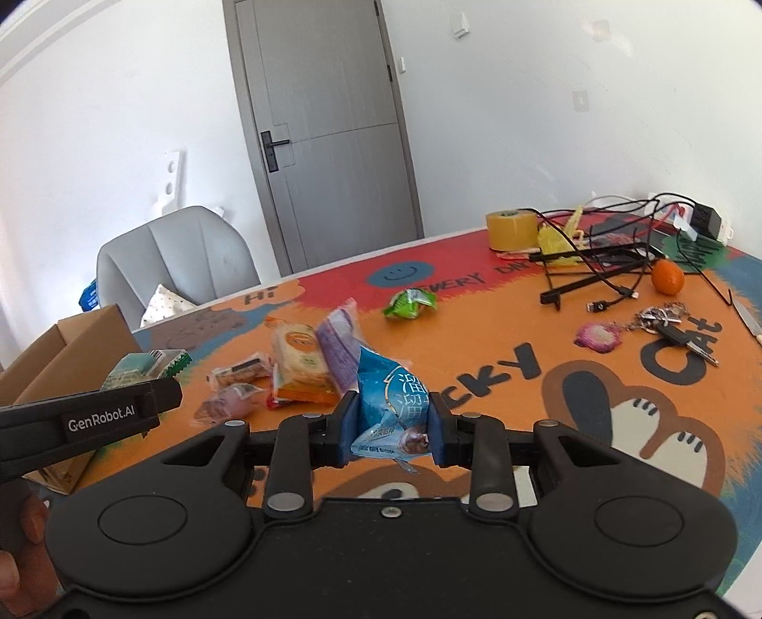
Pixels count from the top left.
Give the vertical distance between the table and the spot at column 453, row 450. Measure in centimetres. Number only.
10.0

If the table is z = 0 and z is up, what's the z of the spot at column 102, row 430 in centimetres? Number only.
11.6

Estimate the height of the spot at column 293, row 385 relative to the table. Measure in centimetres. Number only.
2.8

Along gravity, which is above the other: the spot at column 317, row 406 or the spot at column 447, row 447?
spot at column 447, row 447

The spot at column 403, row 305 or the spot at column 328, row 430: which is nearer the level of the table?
spot at column 403, row 305

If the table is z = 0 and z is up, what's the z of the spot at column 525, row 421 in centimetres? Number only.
0.0

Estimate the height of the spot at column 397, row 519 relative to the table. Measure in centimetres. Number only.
12.3

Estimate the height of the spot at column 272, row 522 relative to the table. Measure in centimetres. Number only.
12.8

